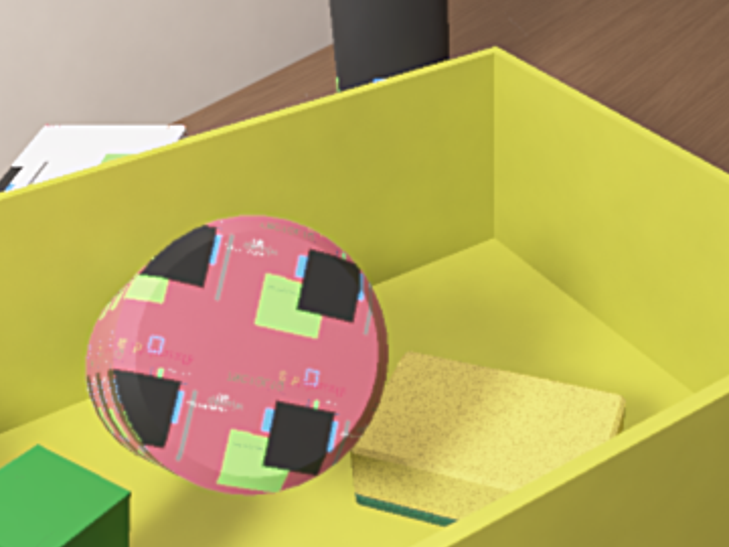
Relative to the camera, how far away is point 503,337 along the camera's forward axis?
0.522 metres

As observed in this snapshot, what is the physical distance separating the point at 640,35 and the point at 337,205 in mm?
423

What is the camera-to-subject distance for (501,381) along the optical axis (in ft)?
1.461

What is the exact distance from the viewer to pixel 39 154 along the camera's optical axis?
2.088 feet

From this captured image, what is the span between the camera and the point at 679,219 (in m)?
0.443

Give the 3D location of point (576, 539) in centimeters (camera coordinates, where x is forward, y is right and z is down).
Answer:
(30.5, 6.3, 7.9)

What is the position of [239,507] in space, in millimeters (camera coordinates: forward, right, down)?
(445, -52, 99)

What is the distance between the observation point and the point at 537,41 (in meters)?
0.834

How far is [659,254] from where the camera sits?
0.464 meters

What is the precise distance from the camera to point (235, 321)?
1.080 ft

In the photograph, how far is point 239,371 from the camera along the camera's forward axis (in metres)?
0.328
